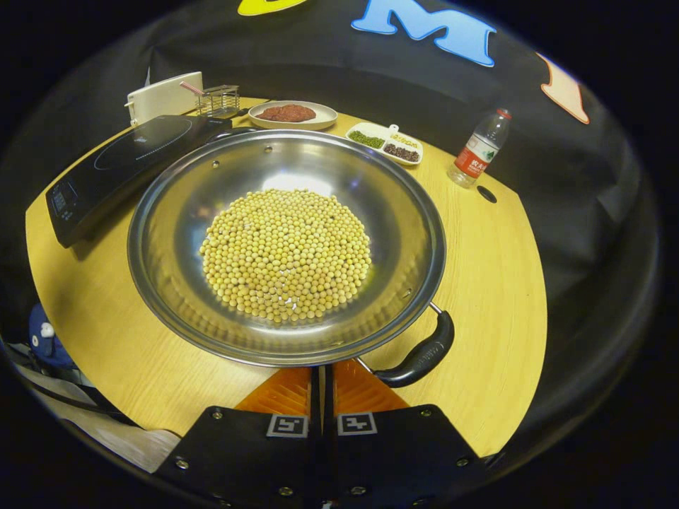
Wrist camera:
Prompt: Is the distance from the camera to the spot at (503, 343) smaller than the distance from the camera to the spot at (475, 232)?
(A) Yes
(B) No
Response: (A)

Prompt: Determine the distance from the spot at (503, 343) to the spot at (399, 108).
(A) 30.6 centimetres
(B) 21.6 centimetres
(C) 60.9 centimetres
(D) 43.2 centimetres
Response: (C)

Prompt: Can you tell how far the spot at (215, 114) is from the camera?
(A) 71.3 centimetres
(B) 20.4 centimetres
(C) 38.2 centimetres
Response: (C)

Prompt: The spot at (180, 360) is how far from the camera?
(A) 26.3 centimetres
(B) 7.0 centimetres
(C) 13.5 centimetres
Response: (C)

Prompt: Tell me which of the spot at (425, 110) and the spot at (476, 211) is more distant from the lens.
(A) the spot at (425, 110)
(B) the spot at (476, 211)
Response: (A)

